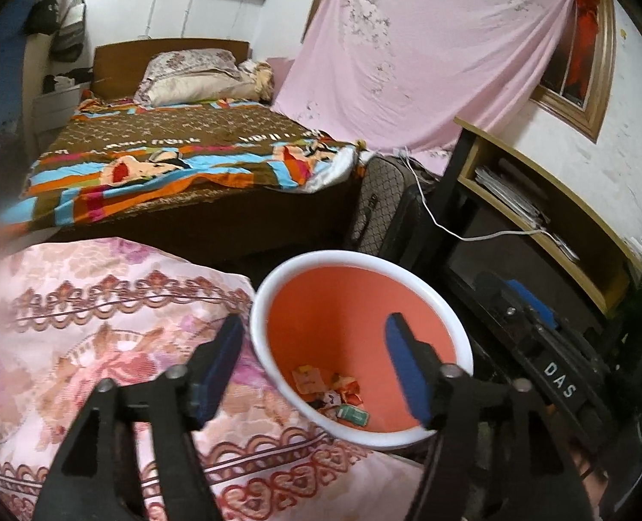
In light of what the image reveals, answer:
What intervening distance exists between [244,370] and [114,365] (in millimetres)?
100

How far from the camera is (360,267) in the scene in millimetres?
388

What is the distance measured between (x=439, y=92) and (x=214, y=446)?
1.179 meters

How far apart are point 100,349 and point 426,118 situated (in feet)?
3.831

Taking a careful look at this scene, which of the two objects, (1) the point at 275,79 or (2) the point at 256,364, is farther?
(1) the point at 275,79

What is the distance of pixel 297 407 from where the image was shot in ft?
0.618

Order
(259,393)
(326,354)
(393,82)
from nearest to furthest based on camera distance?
(259,393)
(326,354)
(393,82)

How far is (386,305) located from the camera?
1.317ft

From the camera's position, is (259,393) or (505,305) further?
(259,393)

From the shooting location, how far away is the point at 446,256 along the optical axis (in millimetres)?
993

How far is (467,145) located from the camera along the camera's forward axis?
526 millimetres

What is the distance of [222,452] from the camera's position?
0.116 meters

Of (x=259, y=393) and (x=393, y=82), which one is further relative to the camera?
(x=393, y=82)

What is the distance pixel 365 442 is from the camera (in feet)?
0.583

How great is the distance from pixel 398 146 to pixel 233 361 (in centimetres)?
112.9

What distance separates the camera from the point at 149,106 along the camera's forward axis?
1.209m

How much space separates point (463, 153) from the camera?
54.1 centimetres

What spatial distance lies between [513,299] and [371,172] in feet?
2.367

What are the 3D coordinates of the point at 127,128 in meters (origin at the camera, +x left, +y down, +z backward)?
(0.888, -0.606, -0.857)

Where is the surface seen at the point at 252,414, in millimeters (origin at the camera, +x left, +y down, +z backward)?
(45, 103, -149)

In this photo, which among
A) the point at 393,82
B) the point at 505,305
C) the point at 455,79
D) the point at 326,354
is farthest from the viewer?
the point at 393,82

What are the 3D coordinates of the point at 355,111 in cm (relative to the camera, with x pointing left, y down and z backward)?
(-17.9, -75.0, -116.9)

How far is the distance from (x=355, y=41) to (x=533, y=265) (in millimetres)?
1349
